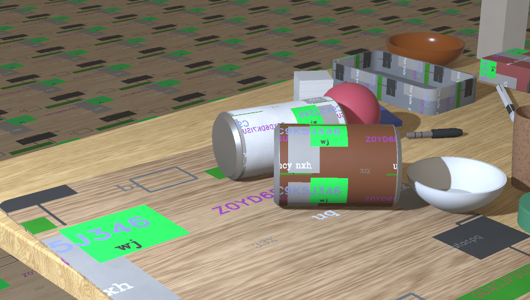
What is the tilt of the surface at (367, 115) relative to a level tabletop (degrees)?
77°
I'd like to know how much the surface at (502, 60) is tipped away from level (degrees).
2°
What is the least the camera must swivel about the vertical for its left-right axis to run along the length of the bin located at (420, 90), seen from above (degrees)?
49°
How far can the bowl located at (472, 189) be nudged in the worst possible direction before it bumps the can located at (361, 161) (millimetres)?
10 millimetres
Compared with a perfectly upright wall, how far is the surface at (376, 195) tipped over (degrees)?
24°
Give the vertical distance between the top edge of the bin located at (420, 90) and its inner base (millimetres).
28 millimetres
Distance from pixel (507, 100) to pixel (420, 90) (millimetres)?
114 millimetres
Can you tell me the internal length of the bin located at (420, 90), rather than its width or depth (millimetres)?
165 millimetres
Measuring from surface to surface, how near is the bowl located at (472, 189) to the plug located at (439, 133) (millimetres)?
132 millimetres
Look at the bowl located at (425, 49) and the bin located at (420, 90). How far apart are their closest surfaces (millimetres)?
19 millimetres
